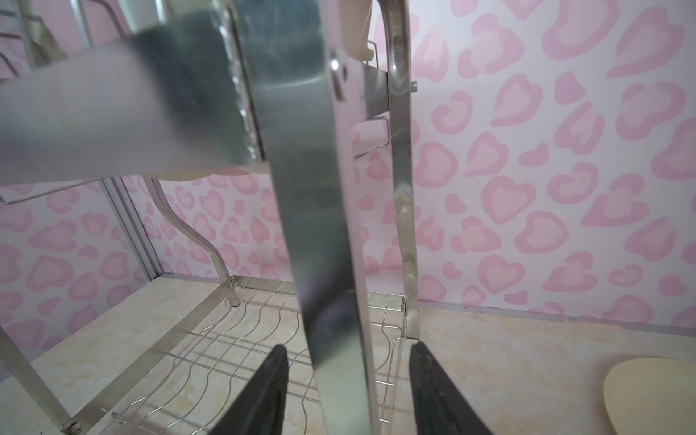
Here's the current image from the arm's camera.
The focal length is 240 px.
Prompt: To point the jaws dead-on at the rack leg at (395, 19), how much should they move horizontally and vertically in the gripper frame?
1. left 4.0 cm, then down 13.1 cm
2. right 4.0 cm, then up 13.1 cm
3. left 4.0 cm, then up 13.1 cm
4. right 4.0 cm, then down 13.1 cm
Response: 2

Prompt: What distance is the dish rack at (235, 85) from the robot's fingertips?
1. 19.5 cm
2. 41.7 cm
3. 9.1 cm
Response: 3

Prompt: How far does the TCP still need to travel forward to reach the level of the rack leg at (395, 19)?
1. 16.4 cm
2. 126.3 cm
3. 64.0 cm
4. 32.4 cm
Response: 1

